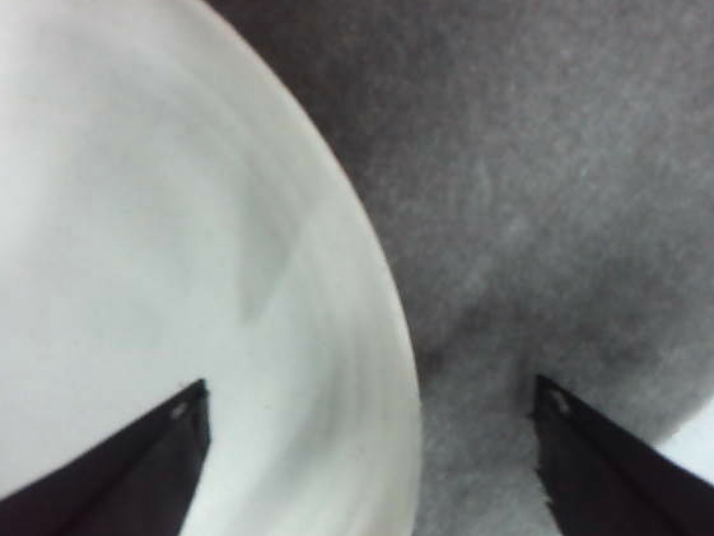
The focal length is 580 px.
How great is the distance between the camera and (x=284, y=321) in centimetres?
13.3

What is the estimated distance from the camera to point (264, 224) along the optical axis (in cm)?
12.5

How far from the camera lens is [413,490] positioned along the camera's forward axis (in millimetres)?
125

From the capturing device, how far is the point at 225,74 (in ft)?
0.367

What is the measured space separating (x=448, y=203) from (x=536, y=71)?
3.0 cm

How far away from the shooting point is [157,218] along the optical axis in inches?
5.28

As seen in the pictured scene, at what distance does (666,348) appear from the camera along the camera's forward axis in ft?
0.392

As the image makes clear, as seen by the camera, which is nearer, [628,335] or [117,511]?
[117,511]

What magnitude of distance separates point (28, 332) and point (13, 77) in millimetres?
65

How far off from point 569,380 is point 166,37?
11.0 centimetres

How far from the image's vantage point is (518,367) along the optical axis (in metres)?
0.129

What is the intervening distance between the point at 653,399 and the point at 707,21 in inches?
2.98

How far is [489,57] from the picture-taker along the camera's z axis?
0.358 feet

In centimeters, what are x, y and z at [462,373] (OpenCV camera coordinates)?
(2.4, 2.4, 13.3)

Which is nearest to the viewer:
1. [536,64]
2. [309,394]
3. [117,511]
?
[117,511]

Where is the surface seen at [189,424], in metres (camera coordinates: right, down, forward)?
(-0.030, 0.028, 0.105)

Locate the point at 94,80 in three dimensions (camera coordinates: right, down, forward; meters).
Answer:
(-0.055, -0.040, 0.124)

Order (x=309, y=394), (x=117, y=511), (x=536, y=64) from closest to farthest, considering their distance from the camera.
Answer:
1. (x=117, y=511)
2. (x=536, y=64)
3. (x=309, y=394)

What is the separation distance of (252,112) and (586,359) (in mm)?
87

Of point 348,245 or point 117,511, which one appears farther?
point 348,245

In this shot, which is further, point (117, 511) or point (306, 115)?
point (306, 115)

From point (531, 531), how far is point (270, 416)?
6.9 centimetres

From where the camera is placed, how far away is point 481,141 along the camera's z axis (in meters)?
0.115
